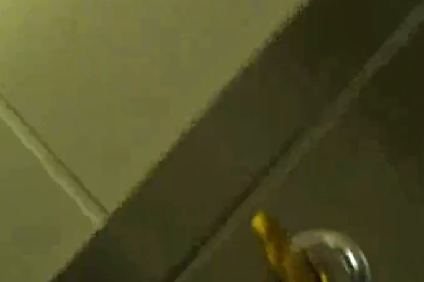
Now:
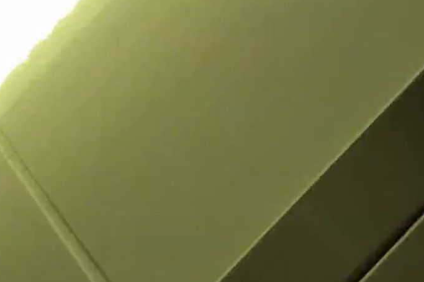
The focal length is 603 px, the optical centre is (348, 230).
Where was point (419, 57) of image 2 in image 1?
out of view
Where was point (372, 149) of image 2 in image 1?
[314, 8]
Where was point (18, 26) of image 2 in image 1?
out of view
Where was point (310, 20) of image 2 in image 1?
out of view
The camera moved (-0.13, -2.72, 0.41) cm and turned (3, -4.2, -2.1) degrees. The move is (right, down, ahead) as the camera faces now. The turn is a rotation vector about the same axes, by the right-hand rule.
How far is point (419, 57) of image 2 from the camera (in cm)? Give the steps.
In image 1: out of view, so can't triangulate
Depth ≈ 15.2 cm
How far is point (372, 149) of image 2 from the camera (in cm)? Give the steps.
In image 1: (314, 8)
Lens distortion: small
Without the rotation = (314, 8) rotated by (-3, 4.2, 2.1) degrees = (366, 43)
Parallax in y = 43 - 149 = -106 px
Pixels from centre = 43 - 230 = -187 px
Depth = (focal length * move down - pixels from centre * move ahead) / parallax = (603 * (-2.72) - (-187) * 0.41) / (-106) = (-1640.16 - (-76.67)) / (-106) = -1563.49 / (-106) = 14.7 cm
